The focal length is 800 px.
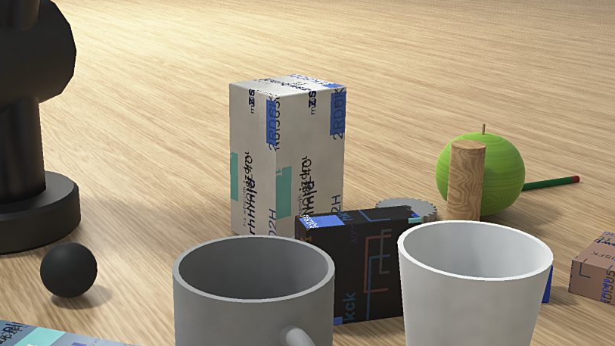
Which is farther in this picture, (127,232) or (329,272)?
(127,232)

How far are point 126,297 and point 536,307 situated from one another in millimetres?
297

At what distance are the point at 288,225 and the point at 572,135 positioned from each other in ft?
1.726

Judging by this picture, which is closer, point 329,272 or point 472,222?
point 329,272

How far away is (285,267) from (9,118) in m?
0.319

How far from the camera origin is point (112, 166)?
2.859ft

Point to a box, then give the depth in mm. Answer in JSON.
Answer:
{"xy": [361, 258], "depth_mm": 531}

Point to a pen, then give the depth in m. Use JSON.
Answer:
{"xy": [551, 183], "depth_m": 0.826}

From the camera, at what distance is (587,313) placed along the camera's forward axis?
1.851ft

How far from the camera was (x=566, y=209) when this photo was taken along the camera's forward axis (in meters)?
0.768

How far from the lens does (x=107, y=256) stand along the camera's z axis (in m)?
0.643

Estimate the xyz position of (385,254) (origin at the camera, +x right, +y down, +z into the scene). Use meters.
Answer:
(0.052, 0.054, 0.535)

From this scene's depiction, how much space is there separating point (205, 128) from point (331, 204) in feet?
1.308

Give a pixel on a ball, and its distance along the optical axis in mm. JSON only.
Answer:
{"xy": [68, 269], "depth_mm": 551}

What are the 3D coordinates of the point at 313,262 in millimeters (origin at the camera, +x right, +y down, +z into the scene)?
(3, 47, 421)

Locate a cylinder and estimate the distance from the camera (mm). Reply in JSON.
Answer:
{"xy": [465, 180], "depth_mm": 677}

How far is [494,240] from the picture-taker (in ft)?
1.519

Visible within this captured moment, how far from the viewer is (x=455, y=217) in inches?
27.18

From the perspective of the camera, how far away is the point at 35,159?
2.189ft

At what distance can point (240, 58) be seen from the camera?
5.084 ft

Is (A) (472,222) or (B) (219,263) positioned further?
(A) (472,222)
